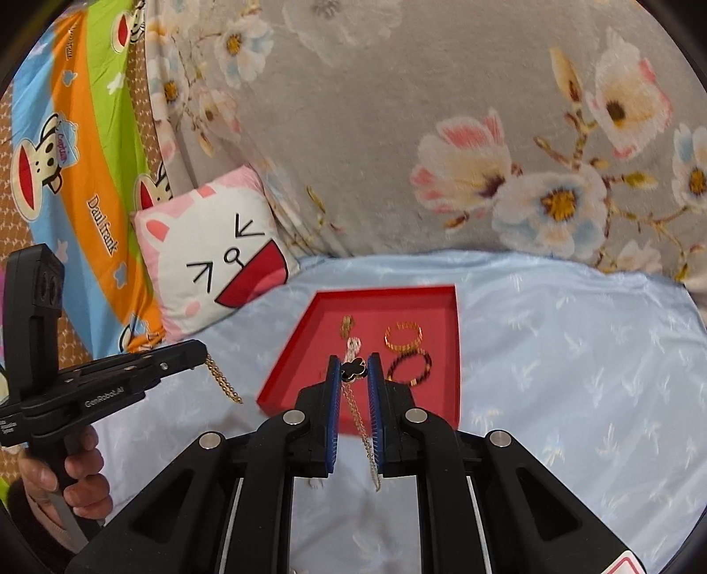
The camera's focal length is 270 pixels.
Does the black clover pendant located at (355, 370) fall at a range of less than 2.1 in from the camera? no
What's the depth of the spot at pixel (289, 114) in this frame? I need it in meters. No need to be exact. 0.42
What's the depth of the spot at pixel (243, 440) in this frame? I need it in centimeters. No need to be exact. 7
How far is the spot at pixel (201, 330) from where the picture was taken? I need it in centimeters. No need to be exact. 56
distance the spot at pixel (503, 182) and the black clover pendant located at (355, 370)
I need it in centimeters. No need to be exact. 40
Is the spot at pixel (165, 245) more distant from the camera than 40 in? no
